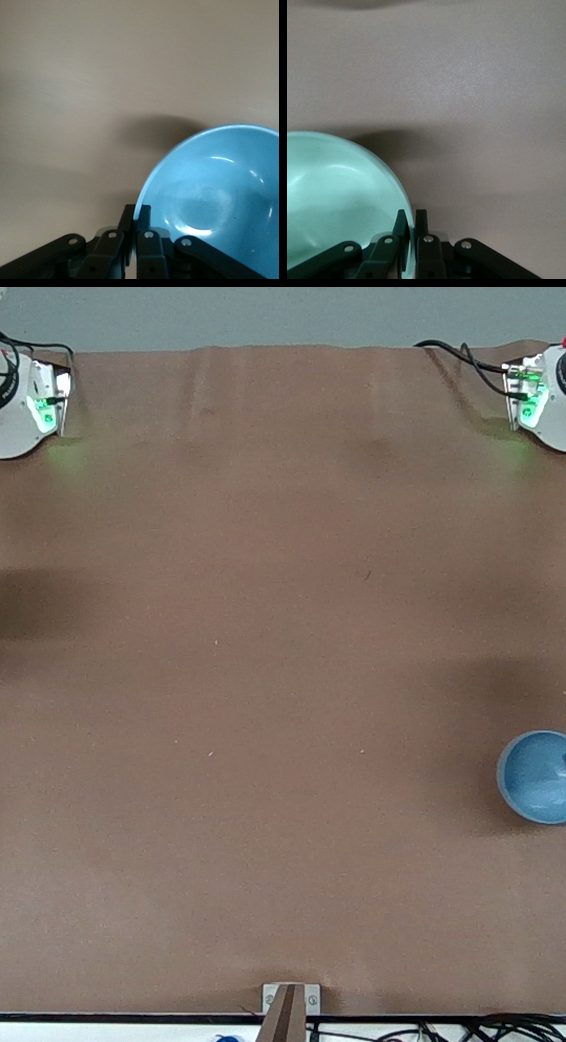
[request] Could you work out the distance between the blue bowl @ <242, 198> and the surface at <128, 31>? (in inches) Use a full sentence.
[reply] The 3D distance between the blue bowl @ <242, 198> and the surface at <128, 31> comes to 6.5 in.
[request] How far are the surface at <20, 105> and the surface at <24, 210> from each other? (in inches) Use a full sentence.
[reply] The surface at <20, 105> and the surface at <24, 210> sit about 3.7 in from each other.
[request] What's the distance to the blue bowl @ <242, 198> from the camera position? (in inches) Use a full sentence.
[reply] The depth of the blue bowl @ <242, 198> is 7.0 in.
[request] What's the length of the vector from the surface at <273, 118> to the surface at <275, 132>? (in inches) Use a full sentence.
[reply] The actual distance between the surface at <273, 118> and the surface at <275, 132> is close to 2.7 in.
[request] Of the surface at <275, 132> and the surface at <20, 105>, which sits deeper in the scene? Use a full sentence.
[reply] Checking the surface at <275, 132> against the surface at <20, 105>, the farther from the camera turns out to be the surface at <20, 105>.
